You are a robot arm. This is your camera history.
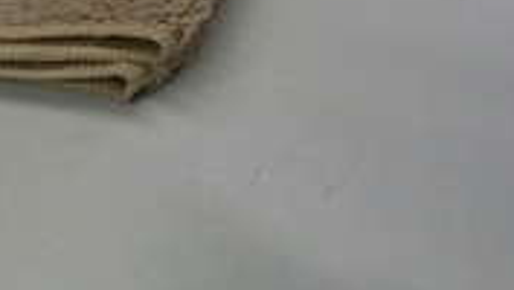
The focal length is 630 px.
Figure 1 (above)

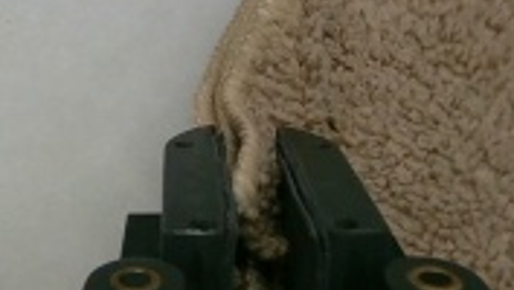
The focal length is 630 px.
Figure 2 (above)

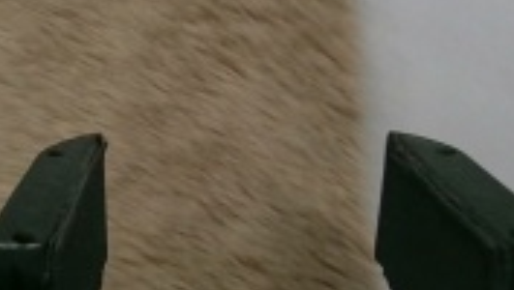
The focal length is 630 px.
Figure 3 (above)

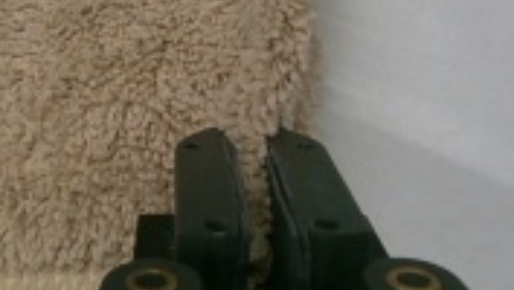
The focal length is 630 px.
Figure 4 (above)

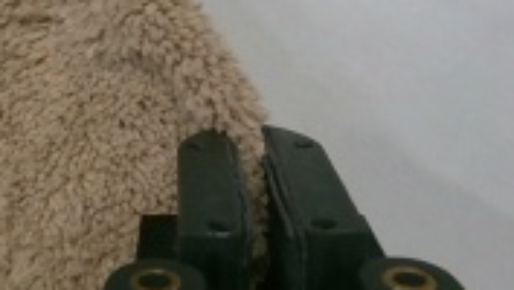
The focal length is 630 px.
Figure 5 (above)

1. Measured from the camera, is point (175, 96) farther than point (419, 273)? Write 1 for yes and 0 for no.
1
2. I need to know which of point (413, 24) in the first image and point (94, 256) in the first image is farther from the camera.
Comparing point (413, 24) in the first image with point (94, 256) in the first image, the object at greater depth is point (413, 24) in the first image.
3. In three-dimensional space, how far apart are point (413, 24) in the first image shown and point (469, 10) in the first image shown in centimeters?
The distance of point (413, 24) in the first image shown from point (469, 10) in the first image shown is about 1.6 centimetres.
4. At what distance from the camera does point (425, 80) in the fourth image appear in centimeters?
The scene depth at point (425, 80) in the fourth image is 12.7 centimetres.
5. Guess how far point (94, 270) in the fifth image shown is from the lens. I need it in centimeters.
Point (94, 270) in the fifth image shown is at a depth of 9.6 centimetres.
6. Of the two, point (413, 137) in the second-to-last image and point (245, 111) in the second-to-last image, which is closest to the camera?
Weighing point (413, 137) in the second-to-last image against point (245, 111) in the second-to-last image for camera distance, the nearer is point (245, 111) in the second-to-last image.
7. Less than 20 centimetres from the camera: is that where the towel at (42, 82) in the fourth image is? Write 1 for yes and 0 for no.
1
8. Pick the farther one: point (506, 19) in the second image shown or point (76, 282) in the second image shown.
Between point (506, 19) in the second image shown and point (76, 282) in the second image shown, the one lying at greater depth is point (506, 19) in the second image shown.
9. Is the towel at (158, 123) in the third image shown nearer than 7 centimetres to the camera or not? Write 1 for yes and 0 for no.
0
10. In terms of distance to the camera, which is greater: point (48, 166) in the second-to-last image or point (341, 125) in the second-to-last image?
Of point (48, 166) in the second-to-last image and point (341, 125) in the second-to-last image, the one with the larger depth is point (341, 125) in the second-to-last image.
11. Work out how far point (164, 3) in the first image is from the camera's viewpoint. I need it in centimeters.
Point (164, 3) in the first image sits 18.2 centimetres from the camera.
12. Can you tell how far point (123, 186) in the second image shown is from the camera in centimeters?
Point (123, 186) in the second image shown lies at roughly 13.4 centimetres from the camera.
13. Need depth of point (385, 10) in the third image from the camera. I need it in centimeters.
The scene depth at point (385, 10) in the third image is 18.5 centimetres.
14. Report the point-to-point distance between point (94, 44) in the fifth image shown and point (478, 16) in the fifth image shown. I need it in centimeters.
The direct distance between point (94, 44) in the fifth image shown and point (478, 16) in the fifth image shown works out to 9.0 centimetres.
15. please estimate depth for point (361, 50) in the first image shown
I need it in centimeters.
The image puts point (361, 50) in the first image shown at a depth of 18.1 centimetres.
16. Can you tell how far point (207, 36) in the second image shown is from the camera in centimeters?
Measured from the camera, point (207, 36) in the second image shown is 15.5 centimetres away.
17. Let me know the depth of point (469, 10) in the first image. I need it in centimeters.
The depth of point (469, 10) in the first image is 18.4 centimetres.
